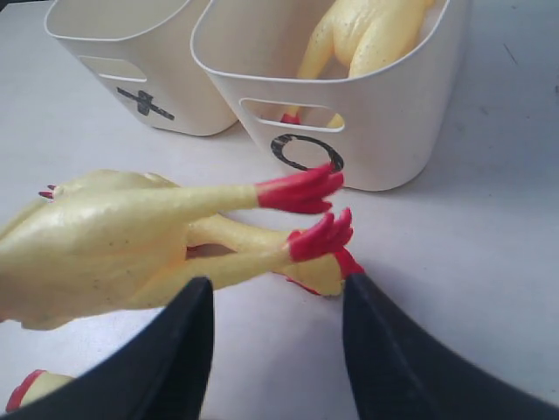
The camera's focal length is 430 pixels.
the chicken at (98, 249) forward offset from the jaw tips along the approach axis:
2.7 in
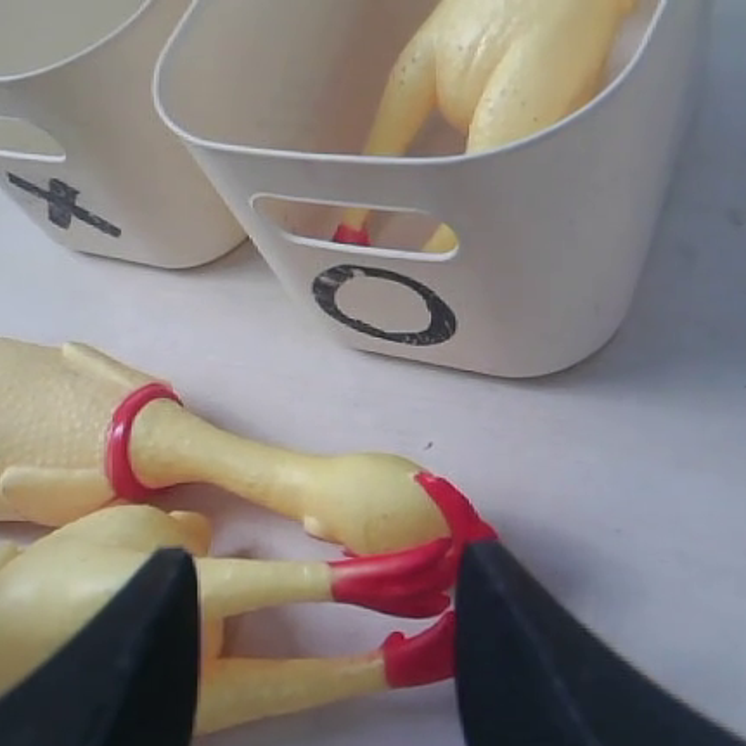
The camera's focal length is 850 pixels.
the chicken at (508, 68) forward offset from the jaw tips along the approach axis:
10.4 in
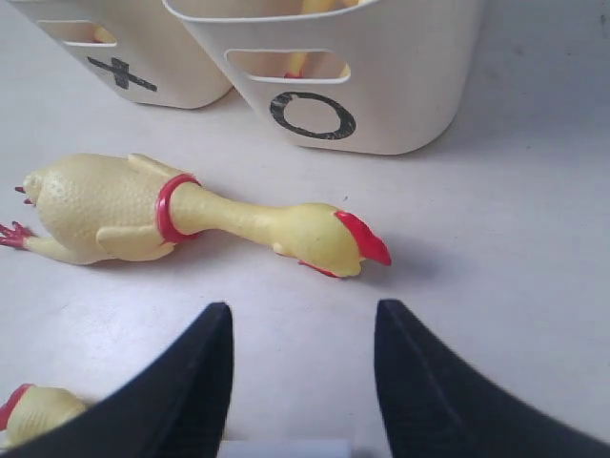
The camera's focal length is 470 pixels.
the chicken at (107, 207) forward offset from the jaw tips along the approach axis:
8.7 in
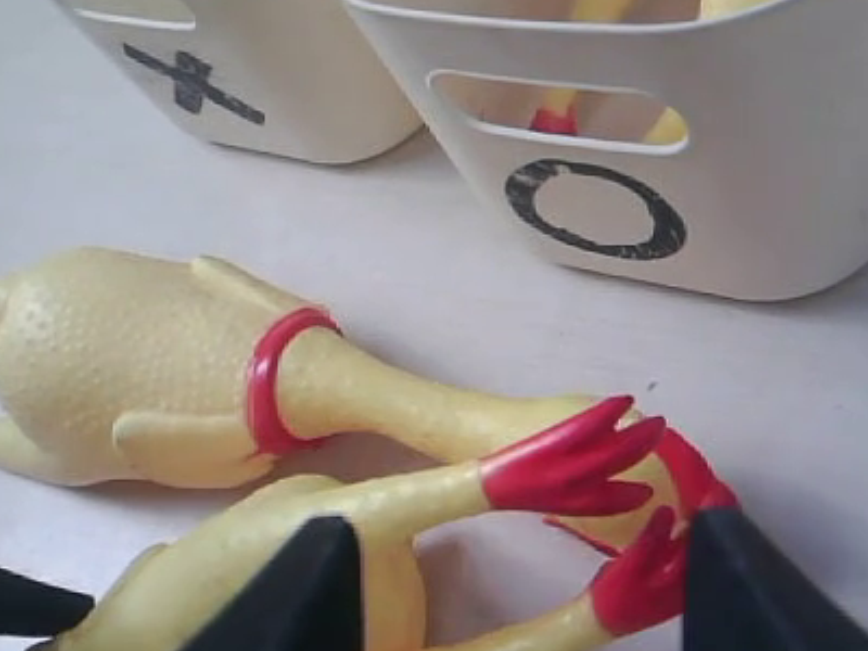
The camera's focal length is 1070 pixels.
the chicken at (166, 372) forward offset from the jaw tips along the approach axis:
9.1 in
